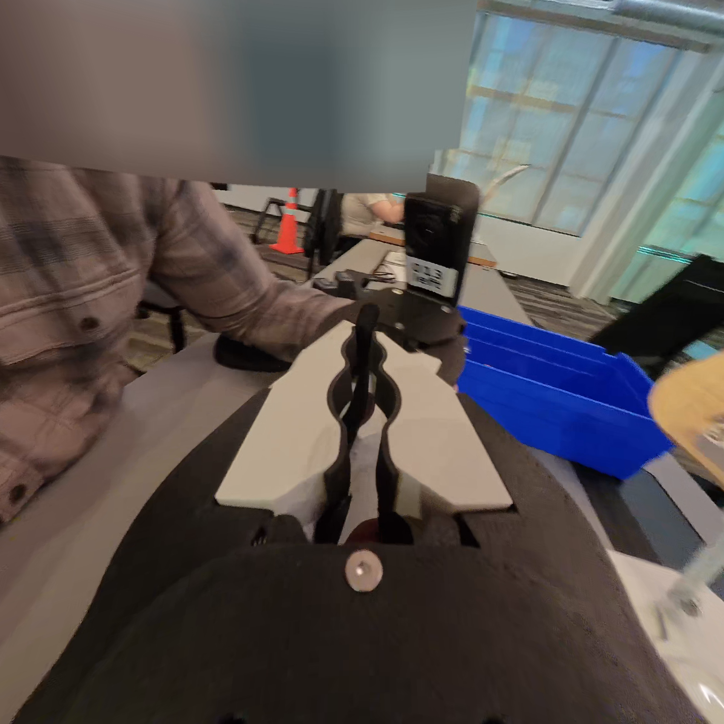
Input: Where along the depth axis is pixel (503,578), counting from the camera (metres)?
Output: 0.049 m
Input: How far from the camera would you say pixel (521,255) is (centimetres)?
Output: 470.4 cm
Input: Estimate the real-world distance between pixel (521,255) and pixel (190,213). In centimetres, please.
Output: 534.9 cm
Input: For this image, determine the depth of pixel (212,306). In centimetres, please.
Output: 37.2 cm
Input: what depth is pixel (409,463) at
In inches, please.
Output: 2.8 in
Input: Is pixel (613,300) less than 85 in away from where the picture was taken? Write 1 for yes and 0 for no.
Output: 0
